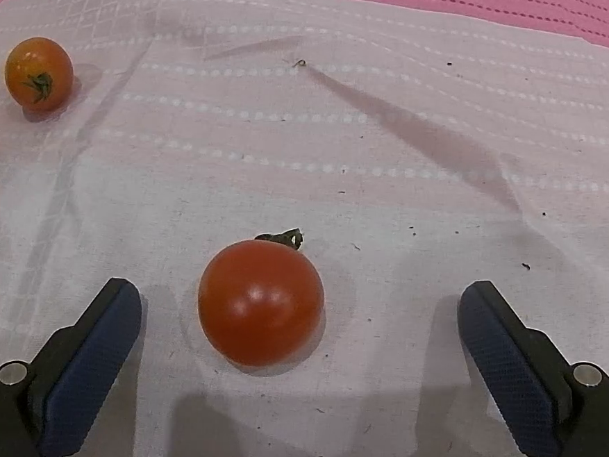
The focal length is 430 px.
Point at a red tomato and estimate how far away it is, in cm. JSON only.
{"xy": [260, 304], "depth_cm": 8.9}
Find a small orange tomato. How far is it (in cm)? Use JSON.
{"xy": [39, 69], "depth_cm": 14.2}
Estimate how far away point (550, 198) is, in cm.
12.5
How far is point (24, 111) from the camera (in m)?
0.158
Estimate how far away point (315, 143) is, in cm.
14.1
